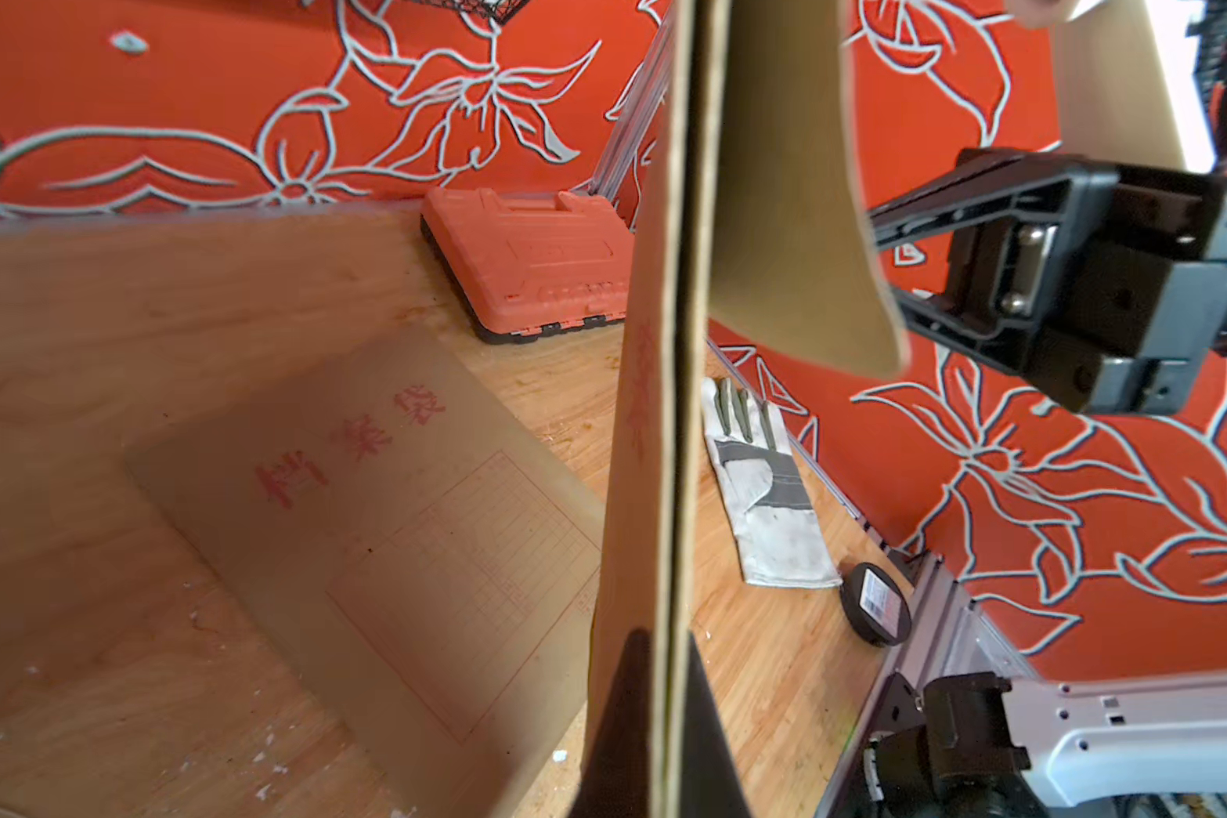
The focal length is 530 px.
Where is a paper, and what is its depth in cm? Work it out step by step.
Location: (402, 536)
Opposite edges: (281, 385), (563, 731)
Size in pixels = √((563 − 281)² + (731 − 385)²) = 446 px
True size ≈ 33.3 cm
Distance from the camera = focal length × true size / size in pixels = 530 × 33.3 / 446 = 39.6 cm
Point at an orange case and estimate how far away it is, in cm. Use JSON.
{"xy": [533, 255], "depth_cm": 60.5}
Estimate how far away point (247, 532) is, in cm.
35.5
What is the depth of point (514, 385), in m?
0.548
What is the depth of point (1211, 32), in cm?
16.3
